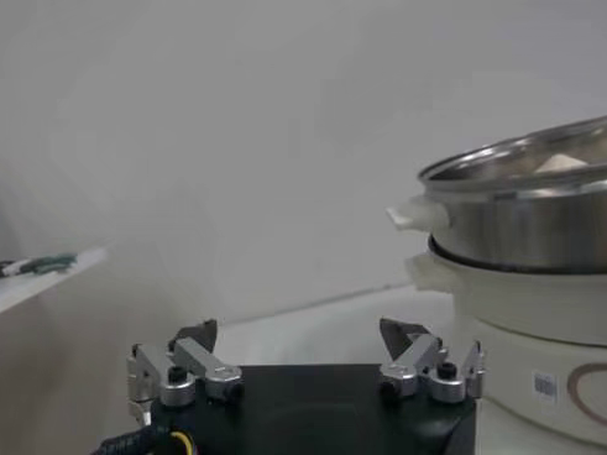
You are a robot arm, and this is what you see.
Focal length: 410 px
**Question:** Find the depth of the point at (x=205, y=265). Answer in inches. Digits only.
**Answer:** 29.9

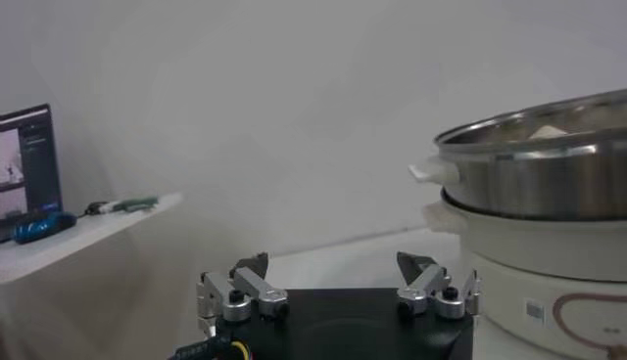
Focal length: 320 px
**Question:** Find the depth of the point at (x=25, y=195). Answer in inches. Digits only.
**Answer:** 27.1

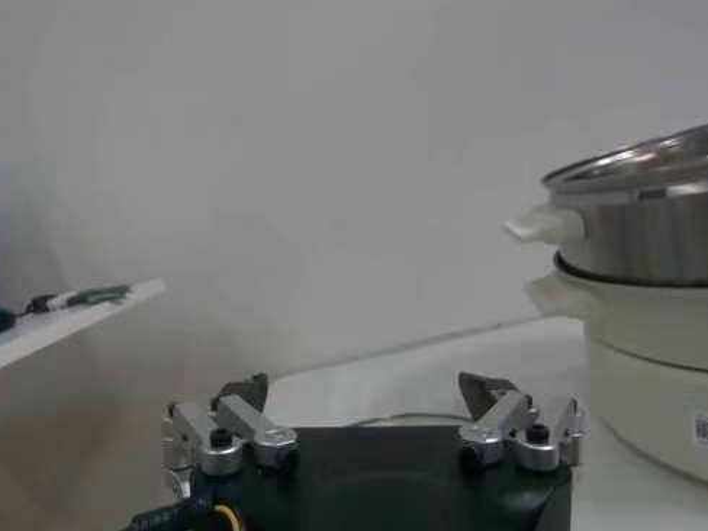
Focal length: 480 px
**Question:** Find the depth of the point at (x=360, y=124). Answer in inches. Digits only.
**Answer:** 27.2

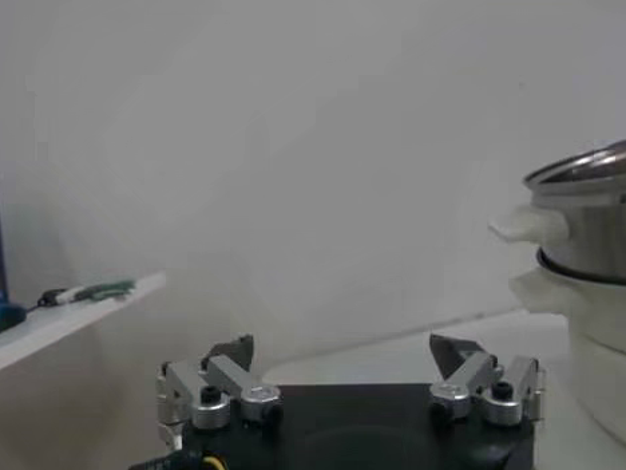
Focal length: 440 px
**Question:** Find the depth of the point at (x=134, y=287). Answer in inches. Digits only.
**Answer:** 22.9

